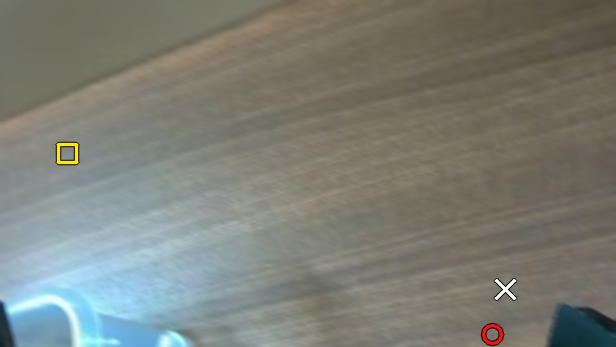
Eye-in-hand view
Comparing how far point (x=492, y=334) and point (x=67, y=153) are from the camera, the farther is point (x=67, y=153).
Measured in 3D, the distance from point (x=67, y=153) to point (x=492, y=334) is 14.8 inches.
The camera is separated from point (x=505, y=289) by 13.9 inches.
